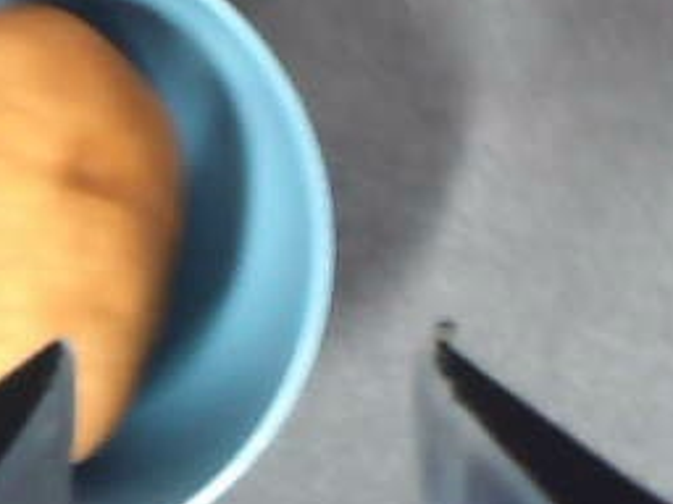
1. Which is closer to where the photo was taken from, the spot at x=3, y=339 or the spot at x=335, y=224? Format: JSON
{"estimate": "spot at x=3, y=339"}
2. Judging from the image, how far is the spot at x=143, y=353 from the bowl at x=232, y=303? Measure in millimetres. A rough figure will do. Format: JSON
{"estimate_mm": 31}
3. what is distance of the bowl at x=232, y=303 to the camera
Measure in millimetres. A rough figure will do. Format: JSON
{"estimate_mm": 257}
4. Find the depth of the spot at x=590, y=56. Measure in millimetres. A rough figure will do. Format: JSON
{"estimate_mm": 257}
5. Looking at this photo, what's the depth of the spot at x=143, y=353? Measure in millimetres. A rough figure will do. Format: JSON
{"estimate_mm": 232}
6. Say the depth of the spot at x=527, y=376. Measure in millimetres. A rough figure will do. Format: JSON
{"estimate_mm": 265}
